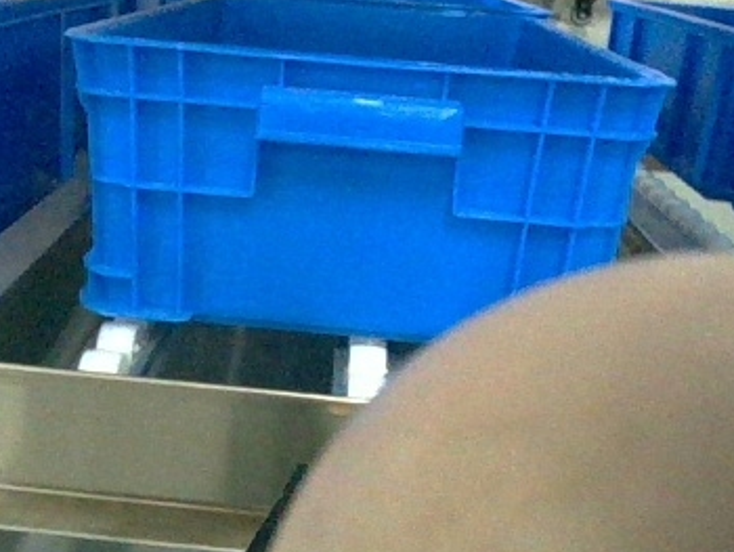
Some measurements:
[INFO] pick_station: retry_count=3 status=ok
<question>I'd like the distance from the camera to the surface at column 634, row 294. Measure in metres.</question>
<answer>~0.083 meters</answer>
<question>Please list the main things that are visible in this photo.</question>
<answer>Blue plastic crates, white rollers, a metal rail, and a blurred tan rounded object.</answer>
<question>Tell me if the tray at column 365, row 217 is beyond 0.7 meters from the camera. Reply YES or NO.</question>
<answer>NO</answer>
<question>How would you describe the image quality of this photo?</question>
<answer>The image is grainy and somewhat soft, with the nearest object noticeably out of focus.</answer>
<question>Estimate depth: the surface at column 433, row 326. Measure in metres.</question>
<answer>~0.502 meters</answer>
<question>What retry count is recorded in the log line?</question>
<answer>The recorded retry count is 3.</answer>
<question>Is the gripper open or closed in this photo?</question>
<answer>It cannot be determined, as no pair of gripper fingers or jaws is clearly visible.</answer>
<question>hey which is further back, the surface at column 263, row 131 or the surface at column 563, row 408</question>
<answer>The surface at column 263, row 131</answer>
